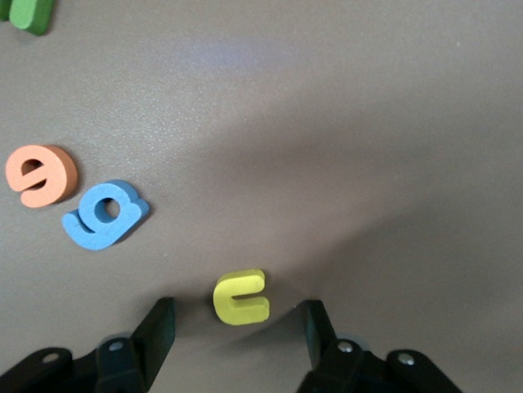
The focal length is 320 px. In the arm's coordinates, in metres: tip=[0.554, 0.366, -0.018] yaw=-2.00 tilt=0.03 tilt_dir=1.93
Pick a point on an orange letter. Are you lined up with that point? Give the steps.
Orange letter: at (41, 174)
Where the gripper would land: (242, 313)
Error right in the image ≈ -0.082 m
Error up in the image ≈ 0.074 m
Image right, in the arm's axes = (cos(yaw), sin(yaw)) = (cos(-2.00), sin(-2.00)) = (-0.416, -0.909)
Image up, in the arm's axes = (-sin(yaw), cos(yaw)) = (0.909, -0.416)
Move = error right × image right + error up × image up = -0.082 × (-0.416, -0.909) + 0.074 × (0.909, -0.416) = (0.101, 0.044) m
New position = tip + move = (0.554, 0.366) + (0.101, 0.044) = (0.655, 0.410) m
Length of the move = √(0.101² + 0.044²) = 0.110 m
Lined up (within 0.02 m)? 0.110 ≥ 0.02, so no
